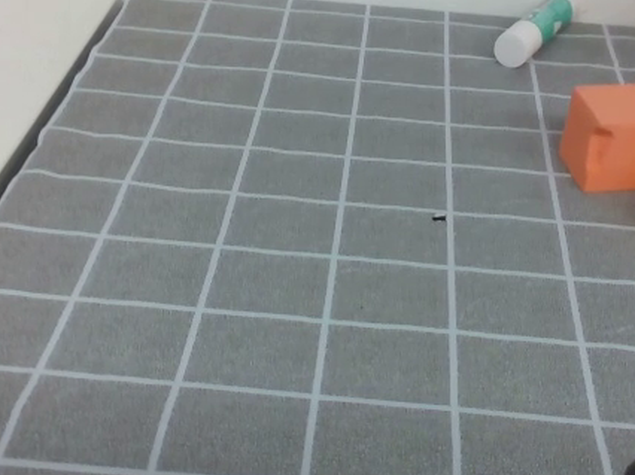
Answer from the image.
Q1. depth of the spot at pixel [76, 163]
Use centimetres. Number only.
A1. 43.6

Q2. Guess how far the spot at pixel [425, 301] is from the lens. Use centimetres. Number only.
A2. 36.0

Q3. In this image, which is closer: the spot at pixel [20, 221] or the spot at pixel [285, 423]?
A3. spot at pixel [285, 423]

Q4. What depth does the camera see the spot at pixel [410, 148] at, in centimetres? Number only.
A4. 45.6

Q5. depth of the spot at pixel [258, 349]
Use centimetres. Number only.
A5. 33.5

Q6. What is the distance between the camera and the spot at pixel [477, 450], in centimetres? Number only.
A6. 29.8

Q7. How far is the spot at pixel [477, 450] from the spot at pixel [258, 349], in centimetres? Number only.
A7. 8.9

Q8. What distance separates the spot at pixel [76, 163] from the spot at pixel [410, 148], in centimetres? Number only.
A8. 16.3

